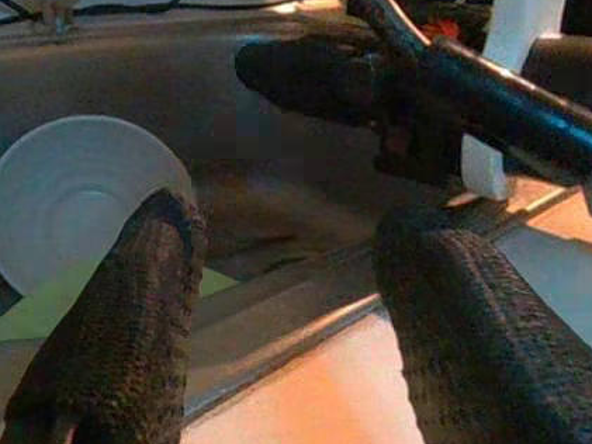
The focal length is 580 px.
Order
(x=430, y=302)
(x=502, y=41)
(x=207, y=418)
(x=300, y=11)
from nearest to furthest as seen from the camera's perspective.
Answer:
1. (x=430, y=302)
2. (x=207, y=418)
3. (x=502, y=41)
4. (x=300, y=11)

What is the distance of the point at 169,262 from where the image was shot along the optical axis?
8.0 centimetres

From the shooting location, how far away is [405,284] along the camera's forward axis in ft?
0.28

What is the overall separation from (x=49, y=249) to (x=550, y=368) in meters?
0.45

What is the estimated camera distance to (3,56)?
43.5 centimetres

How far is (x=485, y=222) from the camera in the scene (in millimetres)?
206

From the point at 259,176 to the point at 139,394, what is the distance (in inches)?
21.92

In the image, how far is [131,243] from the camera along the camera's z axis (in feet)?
0.26

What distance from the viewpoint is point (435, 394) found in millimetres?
74

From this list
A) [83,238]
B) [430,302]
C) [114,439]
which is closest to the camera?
[114,439]

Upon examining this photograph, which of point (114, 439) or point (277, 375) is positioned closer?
point (114, 439)

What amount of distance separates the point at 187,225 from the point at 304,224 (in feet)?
1.62

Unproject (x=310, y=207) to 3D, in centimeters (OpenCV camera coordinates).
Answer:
(1.2, -1.4, 59.0)

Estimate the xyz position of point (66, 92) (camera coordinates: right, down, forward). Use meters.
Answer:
(-0.206, -0.115, 0.479)

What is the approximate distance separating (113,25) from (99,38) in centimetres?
6.5

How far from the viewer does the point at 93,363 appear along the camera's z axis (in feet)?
0.20

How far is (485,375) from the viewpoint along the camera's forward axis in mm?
66

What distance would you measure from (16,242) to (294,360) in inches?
14.30

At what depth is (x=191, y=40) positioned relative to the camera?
543 mm

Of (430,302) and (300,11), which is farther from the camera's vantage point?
(300,11)

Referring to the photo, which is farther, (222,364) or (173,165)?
(173,165)

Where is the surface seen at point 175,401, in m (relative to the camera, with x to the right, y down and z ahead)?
(-0.016, 0.023, 0.072)
